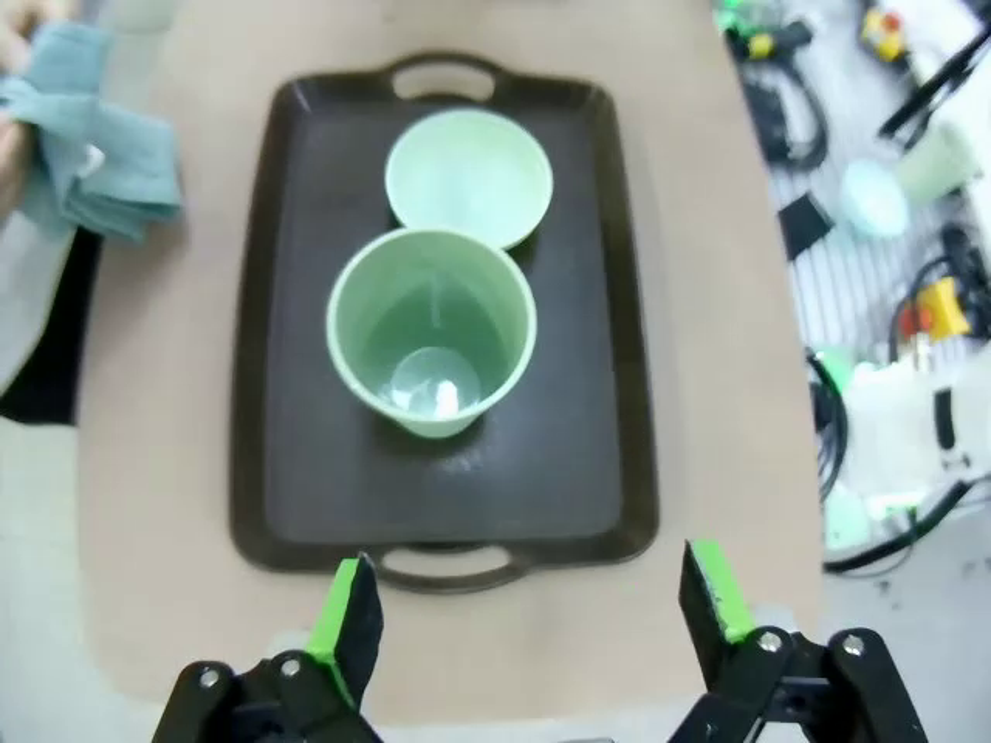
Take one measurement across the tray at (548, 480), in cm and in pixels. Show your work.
Real span ~ 28.5 cm
Opposite edges: (239, 322), (640, 322)
Apparent span = 640 - 239 = 401 px
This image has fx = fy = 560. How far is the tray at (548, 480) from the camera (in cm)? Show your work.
Depth = focal length * real span / apparent span = 560 * 28.5 / 401 = 39.8 cm
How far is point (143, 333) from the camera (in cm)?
37.6
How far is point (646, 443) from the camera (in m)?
0.377
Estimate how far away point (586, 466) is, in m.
0.389
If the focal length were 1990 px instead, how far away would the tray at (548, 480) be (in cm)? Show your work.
Depth = focal length * real span / apparent span = 1990 * 28.5 / 401 = 141.4 cm
